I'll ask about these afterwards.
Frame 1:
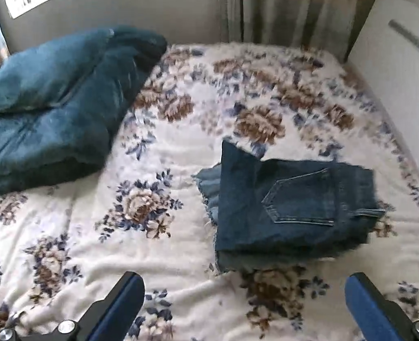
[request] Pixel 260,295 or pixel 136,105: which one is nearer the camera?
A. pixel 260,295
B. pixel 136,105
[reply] A
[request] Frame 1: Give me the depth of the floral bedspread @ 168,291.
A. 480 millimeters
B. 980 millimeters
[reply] A
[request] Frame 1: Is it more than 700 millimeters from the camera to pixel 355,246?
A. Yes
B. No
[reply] B
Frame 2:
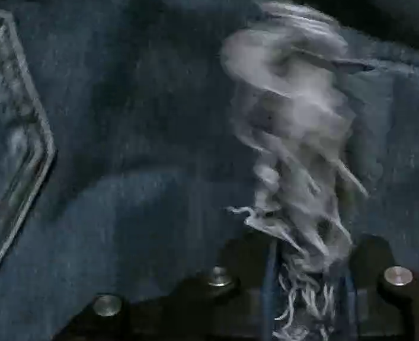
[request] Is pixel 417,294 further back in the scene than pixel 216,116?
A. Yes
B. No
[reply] B
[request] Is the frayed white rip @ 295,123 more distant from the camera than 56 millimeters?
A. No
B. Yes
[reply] B
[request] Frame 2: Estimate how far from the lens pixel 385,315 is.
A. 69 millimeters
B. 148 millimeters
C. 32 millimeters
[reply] A
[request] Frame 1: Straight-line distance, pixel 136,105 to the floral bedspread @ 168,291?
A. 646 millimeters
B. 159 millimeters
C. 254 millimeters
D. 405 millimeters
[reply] A
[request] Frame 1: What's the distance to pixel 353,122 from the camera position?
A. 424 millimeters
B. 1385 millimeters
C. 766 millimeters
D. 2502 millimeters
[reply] C
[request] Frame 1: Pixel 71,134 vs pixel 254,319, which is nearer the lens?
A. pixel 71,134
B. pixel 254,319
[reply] B
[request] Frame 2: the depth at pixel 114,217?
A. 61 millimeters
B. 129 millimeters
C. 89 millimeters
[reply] B
